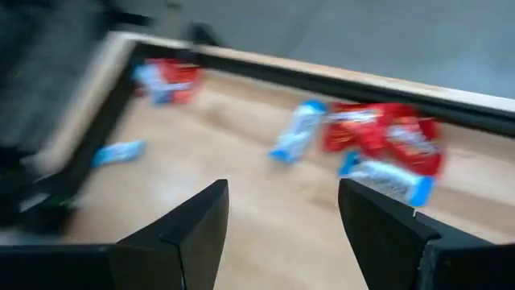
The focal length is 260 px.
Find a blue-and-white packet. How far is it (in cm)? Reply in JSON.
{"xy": [294, 139], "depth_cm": 34.6}
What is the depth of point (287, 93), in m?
0.385
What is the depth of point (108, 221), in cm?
43.7
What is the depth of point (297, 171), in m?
0.342
